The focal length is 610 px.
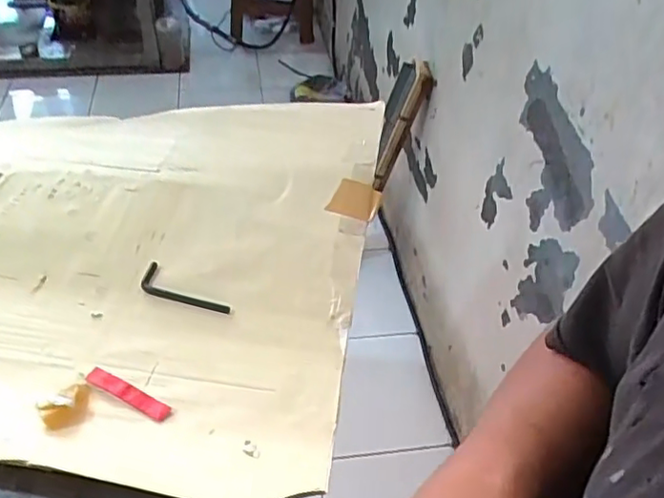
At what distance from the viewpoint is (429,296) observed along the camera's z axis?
145.5 centimetres

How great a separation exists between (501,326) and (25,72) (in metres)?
2.253

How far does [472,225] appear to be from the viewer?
45.67 inches

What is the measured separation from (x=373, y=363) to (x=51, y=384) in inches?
43.73

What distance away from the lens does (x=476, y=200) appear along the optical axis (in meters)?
1.136

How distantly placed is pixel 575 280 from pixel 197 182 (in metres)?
0.503

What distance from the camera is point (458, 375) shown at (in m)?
1.291

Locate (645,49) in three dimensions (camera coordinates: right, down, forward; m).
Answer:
(0.317, -0.202, 0.620)

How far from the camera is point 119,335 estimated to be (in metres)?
0.448

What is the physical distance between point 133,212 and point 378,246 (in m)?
1.219

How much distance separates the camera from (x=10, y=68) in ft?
8.298

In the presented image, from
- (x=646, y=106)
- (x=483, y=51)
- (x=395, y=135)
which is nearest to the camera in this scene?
(x=646, y=106)

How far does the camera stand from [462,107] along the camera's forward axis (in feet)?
3.679

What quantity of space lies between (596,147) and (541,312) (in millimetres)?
260

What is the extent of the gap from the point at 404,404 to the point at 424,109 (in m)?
0.653

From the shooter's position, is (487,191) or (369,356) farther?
(369,356)

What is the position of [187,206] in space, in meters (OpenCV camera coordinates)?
(-0.127, -0.037, 0.540)

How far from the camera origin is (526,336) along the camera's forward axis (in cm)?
94.4

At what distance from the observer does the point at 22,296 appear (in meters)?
0.469

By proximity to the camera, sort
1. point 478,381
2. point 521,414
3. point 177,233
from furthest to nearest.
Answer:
point 478,381
point 177,233
point 521,414

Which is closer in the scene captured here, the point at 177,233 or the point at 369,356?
the point at 177,233

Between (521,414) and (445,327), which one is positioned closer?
(521,414)

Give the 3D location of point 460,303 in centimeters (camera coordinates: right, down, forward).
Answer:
(26.0, 11.1, 124.2)
